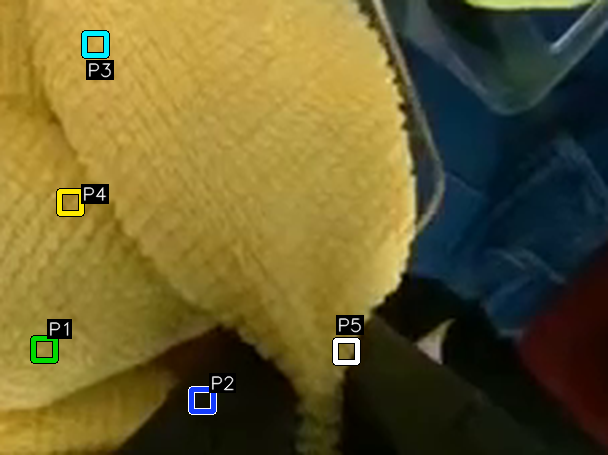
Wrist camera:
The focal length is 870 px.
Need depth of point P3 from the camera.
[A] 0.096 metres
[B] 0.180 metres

[A] 0.096 metres

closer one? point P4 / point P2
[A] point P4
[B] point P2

[B] point P2

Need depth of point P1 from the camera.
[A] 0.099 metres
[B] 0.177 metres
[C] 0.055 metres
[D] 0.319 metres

[A] 0.099 metres

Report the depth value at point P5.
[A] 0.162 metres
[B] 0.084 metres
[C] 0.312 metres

[B] 0.084 metres

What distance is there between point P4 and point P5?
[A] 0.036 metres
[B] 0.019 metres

[A] 0.036 metres

